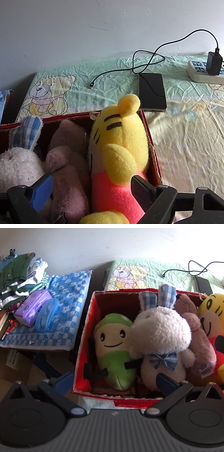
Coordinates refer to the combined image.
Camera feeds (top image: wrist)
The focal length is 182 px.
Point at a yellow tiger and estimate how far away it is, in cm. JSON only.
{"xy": [120, 150], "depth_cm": 16.9}
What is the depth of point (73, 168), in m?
0.208
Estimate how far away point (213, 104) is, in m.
0.413
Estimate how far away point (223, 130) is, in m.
0.358
